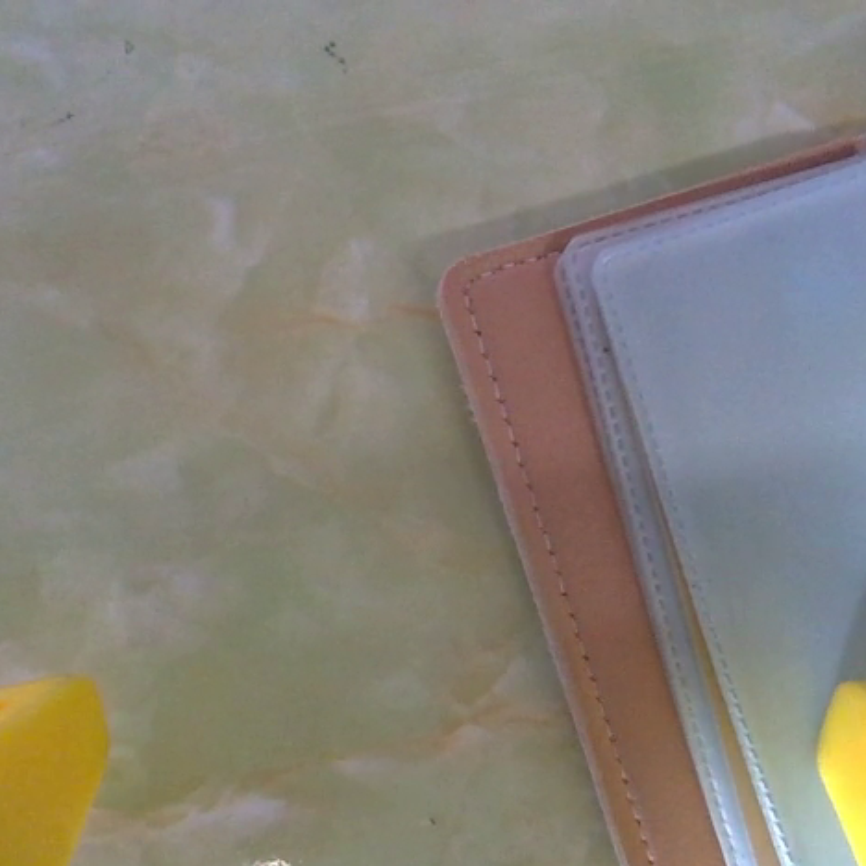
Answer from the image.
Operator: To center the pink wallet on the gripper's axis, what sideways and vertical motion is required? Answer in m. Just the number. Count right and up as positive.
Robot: [0.004, 0.041]
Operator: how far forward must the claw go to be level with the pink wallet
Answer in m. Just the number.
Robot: 0.030
